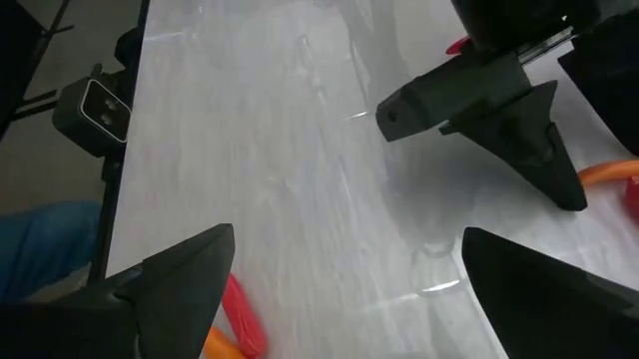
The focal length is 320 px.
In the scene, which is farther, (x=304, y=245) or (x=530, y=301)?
(x=304, y=245)

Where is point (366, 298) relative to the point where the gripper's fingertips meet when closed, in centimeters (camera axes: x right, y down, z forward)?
(1.4, 4.3, 6.0)

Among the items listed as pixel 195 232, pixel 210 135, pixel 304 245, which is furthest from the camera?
pixel 210 135

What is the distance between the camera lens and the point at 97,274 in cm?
21.0

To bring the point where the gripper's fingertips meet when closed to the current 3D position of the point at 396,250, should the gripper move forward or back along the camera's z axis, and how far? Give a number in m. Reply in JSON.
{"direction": "forward", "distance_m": 0.070}

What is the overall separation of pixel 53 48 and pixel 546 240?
2984 millimetres

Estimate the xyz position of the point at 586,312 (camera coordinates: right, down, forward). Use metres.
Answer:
(0.053, 0.026, 0.064)

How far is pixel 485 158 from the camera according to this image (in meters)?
0.197

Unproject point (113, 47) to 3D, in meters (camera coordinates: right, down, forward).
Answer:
(-1.310, -0.848, 2.028)

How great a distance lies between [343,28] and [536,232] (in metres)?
0.227

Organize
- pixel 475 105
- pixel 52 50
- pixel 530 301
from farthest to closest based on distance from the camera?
pixel 52 50, pixel 475 105, pixel 530 301

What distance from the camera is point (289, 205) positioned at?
0.684ft

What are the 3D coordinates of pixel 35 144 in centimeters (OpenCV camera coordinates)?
(-148.1, -19.3, 166.5)

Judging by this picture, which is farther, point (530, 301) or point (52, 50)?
point (52, 50)

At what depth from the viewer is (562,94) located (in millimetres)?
209

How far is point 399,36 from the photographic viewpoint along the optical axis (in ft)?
0.891

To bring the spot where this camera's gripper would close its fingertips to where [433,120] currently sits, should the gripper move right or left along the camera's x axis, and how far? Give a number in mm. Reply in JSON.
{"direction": "right", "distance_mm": 38}

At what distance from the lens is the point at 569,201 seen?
16.7 cm

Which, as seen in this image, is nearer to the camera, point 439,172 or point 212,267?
point 212,267

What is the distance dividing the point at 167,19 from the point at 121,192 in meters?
0.230

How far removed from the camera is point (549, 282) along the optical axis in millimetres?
72

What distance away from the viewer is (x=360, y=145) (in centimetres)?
22.2

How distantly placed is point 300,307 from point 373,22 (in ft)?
0.810

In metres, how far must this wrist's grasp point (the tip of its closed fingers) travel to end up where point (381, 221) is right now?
0.085

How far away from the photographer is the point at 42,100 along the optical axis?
6.184 ft

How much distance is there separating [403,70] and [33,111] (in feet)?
7.731

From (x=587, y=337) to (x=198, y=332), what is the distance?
86 mm
